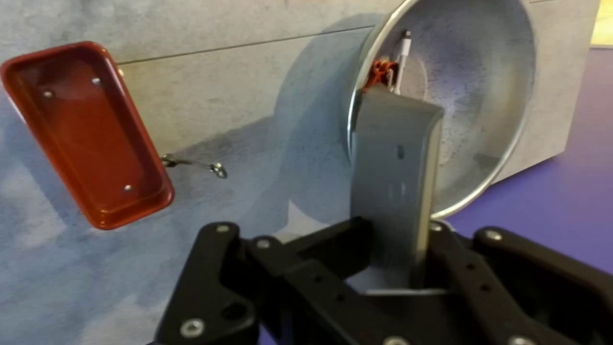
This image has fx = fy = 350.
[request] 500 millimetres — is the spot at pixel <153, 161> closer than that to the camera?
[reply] yep
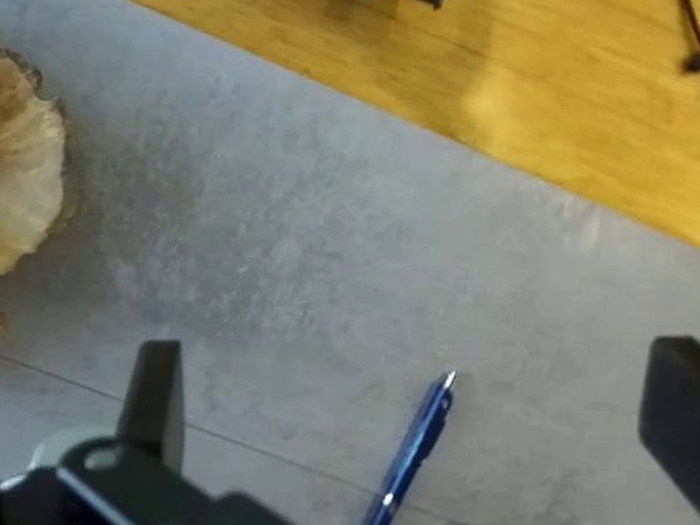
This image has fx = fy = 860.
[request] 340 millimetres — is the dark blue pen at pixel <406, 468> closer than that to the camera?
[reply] nope
